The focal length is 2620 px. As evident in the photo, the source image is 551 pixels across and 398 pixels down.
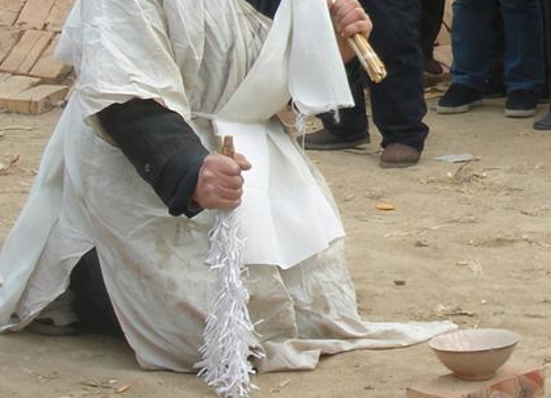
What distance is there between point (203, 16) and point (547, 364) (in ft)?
4.22

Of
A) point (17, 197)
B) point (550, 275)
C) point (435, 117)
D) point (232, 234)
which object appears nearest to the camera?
point (232, 234)

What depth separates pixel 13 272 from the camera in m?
7.27

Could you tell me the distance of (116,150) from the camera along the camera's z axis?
6840 mm

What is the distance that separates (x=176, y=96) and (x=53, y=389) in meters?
0.81

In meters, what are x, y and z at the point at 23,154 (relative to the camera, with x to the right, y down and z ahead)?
(-1.14, -0.20, 11.84)

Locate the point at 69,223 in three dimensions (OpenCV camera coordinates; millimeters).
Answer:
(-564, 68, 7168)

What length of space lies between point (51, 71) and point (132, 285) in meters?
7.21

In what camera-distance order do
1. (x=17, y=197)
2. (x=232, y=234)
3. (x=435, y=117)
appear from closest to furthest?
(x=232, y=234)
(x=17, y=197)
(x=435, y=117)

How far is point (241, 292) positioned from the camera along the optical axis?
6.61 meters

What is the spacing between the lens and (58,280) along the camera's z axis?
7.23 m

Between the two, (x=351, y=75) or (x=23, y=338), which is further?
(x=351, y=75)

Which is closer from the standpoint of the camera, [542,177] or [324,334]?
[324,334]

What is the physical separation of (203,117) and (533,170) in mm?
4626

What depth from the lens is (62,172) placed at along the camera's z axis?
24.0 ft

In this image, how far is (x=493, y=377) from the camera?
626cm

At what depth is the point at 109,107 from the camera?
650cm

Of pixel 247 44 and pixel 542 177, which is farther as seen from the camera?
pixel 542 177

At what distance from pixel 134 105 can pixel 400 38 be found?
17.1ft

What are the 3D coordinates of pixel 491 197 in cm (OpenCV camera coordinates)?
(87, -1, 1058)

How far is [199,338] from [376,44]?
4.98 metres

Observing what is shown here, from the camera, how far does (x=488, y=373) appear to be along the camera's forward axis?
6.23 metres

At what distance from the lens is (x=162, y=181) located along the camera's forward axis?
6.37 metres
